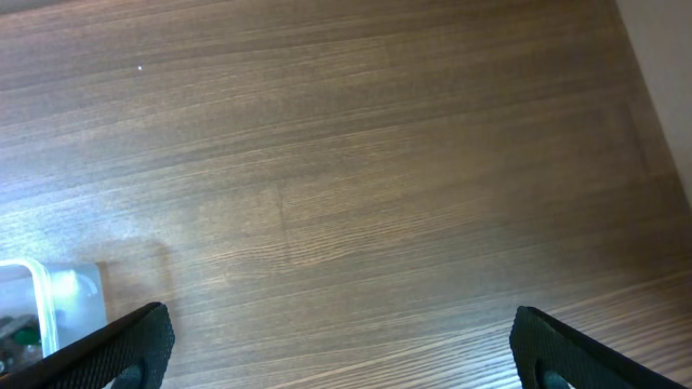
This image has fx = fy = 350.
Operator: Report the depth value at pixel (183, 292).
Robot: It's 39.6 cm away.
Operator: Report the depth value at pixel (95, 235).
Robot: It's 40.0 cm away.
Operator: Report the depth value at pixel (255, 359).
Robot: It's 39.0 cm away.
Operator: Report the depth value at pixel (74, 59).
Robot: It's 42.5 cm away.
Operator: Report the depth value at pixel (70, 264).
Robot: It's 39.5 cm away.
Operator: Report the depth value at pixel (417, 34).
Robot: It's 44.8 cm away.
